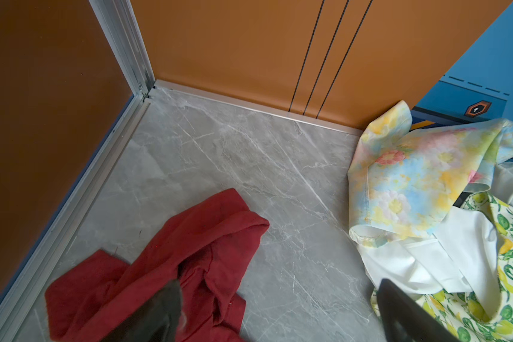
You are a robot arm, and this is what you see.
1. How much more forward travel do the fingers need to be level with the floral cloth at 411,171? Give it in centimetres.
24.4 centimetres
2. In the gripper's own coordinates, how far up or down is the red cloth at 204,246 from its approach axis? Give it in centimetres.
down: 6.0 centimetres
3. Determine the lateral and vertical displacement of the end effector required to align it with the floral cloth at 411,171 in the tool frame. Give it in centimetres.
right: 22.5 centimetres; down: 5.7 centimetres
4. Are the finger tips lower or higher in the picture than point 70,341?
higher
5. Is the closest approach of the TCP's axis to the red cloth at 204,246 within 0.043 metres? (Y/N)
N
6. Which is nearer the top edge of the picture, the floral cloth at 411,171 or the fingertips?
the floral cloth at 411,171
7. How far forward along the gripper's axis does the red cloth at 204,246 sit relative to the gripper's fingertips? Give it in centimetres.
9.0 centimetres
